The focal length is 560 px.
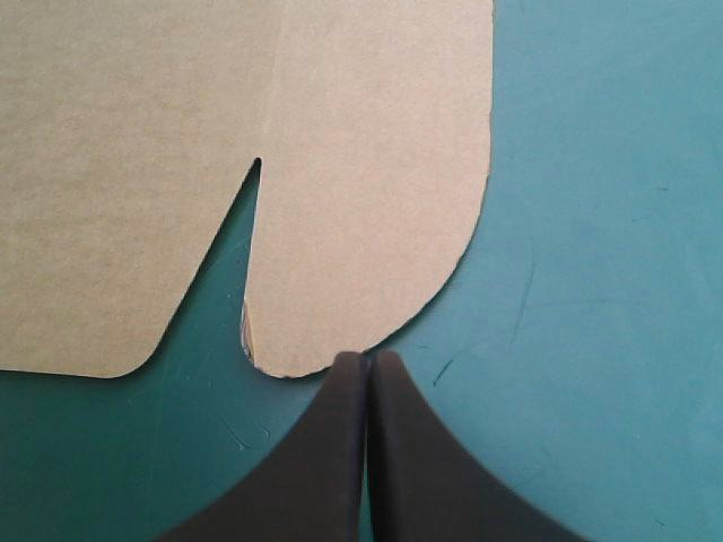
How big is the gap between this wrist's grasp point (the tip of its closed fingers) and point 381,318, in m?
0.089

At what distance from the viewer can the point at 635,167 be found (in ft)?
0.743

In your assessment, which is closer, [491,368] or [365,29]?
[491,368]

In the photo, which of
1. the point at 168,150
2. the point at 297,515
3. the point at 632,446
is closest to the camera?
the point at 297,515

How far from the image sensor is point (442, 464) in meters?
0.077

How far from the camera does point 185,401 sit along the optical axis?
0.209 metres

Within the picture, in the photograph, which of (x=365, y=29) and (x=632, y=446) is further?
(x=365, y=29)

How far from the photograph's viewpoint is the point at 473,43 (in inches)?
9.94

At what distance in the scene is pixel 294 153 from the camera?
23.8 centimetres

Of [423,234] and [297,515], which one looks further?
[423,234]

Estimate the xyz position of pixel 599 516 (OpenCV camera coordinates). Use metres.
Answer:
(0.078, 0.089, 0.185)

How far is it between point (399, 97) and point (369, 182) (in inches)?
1.68

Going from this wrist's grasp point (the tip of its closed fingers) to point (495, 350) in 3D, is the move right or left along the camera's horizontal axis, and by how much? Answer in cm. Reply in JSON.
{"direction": "right", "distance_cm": 4.8}

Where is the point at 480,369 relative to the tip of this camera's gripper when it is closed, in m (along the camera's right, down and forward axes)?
(0.043, 0.014, 0.082)

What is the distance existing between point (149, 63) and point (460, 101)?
145 millimetres

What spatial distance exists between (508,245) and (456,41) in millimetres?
100

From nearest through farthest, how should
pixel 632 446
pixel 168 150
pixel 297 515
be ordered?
pixel 297 515 → pixel 632 446 → pixel 168 150

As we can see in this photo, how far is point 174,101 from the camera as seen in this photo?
0.835 ft

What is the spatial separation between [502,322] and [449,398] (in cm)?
3.5

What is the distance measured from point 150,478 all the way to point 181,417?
0.023 m

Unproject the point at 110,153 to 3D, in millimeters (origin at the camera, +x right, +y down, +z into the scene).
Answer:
(-110, -41, 248)

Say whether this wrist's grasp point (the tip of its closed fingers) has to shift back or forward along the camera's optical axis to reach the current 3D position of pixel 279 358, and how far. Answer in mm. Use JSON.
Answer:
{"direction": "forward", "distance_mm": 87}

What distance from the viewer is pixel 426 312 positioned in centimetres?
21.3

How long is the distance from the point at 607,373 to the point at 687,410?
28 mm

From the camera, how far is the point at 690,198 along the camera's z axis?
8.68 inches

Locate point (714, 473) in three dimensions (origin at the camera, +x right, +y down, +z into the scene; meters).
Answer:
(0.117, 0.076, 0.186)

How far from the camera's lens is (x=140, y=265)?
0.227 m
